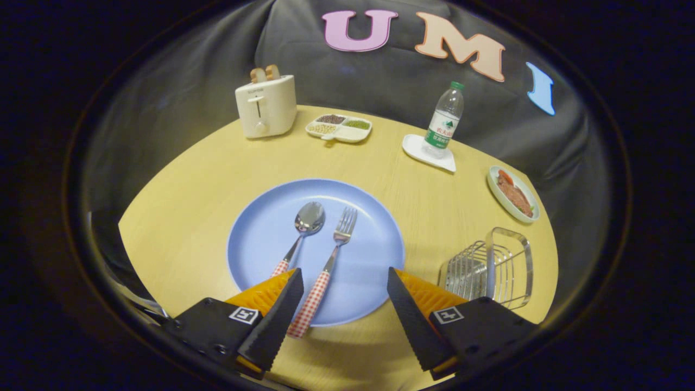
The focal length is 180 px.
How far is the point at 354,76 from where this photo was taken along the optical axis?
493 mm

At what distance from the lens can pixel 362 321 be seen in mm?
154

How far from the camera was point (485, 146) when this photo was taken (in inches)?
19.88

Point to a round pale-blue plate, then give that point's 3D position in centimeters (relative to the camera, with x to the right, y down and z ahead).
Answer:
[261,239], at (-11.4, 5.3, 20.0)

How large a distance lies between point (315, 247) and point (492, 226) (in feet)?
1.06

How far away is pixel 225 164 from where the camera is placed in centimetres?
31.3

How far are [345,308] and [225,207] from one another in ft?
0.81

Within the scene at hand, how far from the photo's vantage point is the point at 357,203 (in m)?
0.25

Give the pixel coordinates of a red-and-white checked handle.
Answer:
(280, 269)

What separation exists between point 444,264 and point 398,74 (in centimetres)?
64.8

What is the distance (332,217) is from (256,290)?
0.15 metres

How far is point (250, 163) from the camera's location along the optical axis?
1.040ft

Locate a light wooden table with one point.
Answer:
(179, 216)

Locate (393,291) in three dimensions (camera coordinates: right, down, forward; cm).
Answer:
(3.5, 8.5, 12.7)

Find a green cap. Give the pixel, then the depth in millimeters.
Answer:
[457,86], 245 millimeters

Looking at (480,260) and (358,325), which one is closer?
(358,325)

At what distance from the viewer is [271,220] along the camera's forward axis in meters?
0.22

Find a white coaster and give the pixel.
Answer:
(417, 152)

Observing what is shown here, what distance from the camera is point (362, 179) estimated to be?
1.013 feet

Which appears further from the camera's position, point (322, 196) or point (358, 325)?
point (322, 196)

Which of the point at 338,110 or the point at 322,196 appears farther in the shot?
the point at 338,110

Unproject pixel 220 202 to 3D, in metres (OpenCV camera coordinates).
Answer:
(-0.224, 0.000, 0.245)

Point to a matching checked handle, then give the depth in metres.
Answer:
(323, 278), 0.168 metres
